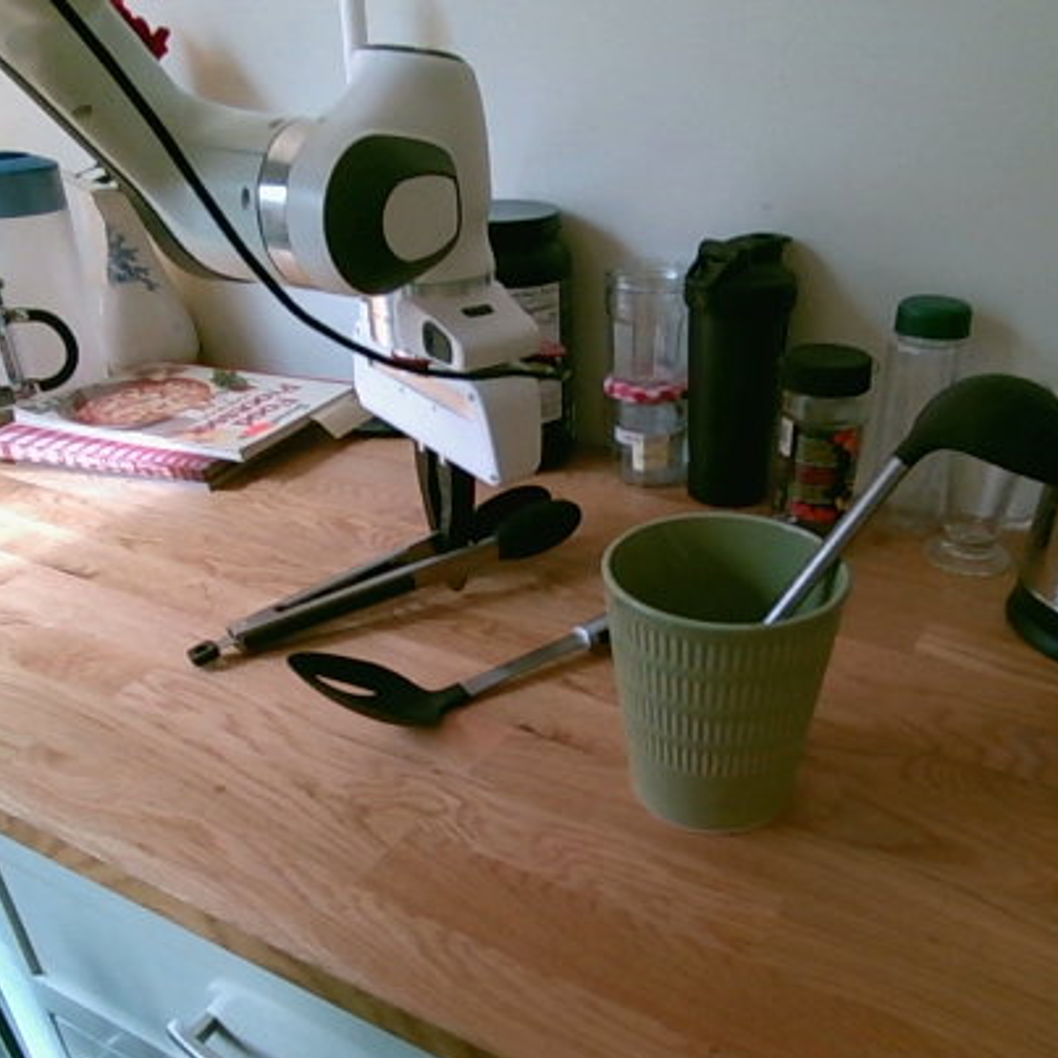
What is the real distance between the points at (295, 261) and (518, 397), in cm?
15.9
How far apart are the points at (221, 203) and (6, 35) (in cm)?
13.9
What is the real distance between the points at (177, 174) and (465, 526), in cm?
30.4
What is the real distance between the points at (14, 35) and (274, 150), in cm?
13.8
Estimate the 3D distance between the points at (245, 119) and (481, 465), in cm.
24.0
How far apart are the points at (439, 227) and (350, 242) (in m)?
0.064
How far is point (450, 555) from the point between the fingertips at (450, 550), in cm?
1.5
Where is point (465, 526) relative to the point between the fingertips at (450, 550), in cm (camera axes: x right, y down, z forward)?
1.5, -1.6, -2.2
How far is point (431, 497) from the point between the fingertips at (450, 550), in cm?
4.8
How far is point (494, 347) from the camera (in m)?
0.647
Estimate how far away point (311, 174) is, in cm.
54.4
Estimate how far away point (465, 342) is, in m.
0.639
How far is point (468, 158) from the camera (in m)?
0.628
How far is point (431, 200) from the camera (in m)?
0.585
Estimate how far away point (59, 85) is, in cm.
50.1
